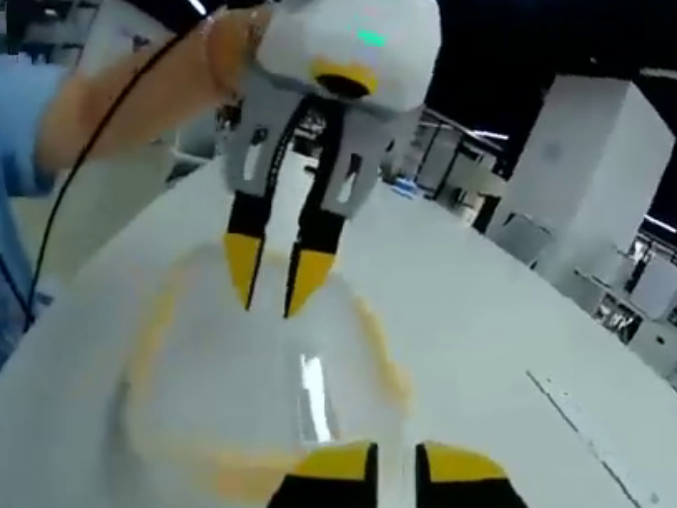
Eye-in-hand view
Give the depth of pixel 266,338 relative to the camera.
12.3in
Give me the range from the camera to the box @ 237,380.
9.8in
What depth would a depth sensor at the camera report for pixel 256,387?
9.9in
